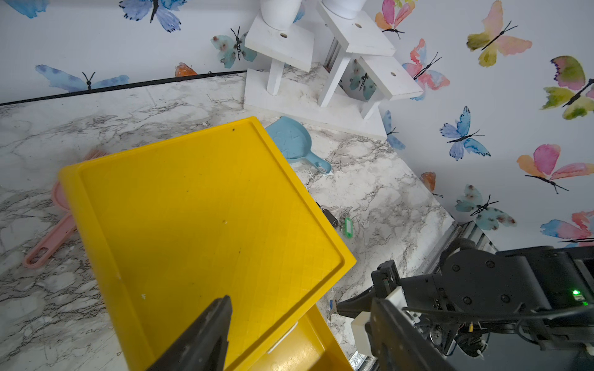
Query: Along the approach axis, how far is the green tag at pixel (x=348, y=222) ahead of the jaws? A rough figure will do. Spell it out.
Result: thirty-five centimetres
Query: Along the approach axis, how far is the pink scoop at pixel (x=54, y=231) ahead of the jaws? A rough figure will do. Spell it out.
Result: nineteen centimetres
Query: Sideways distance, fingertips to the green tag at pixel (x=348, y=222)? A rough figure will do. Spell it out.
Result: right: twelve centimetres
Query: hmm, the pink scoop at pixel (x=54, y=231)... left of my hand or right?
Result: left
